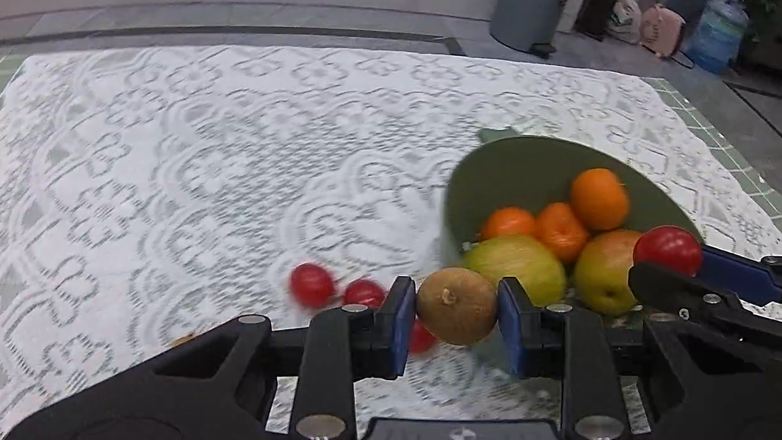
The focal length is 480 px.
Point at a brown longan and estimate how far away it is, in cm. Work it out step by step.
Position in the image: (457, 306)
Edges: (453, 345), (461, 267)
Apparent span = √((461 − 453)² + (345 − 267)²) = 78 px
True span ≈ 2.5 cm
Depth = focal length × true span ÷ apparent span = 480 × 2.5 ÷ 78 = 15.4 cm
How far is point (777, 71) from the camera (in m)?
2.85
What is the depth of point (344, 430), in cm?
6.1
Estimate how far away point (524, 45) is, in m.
1.75
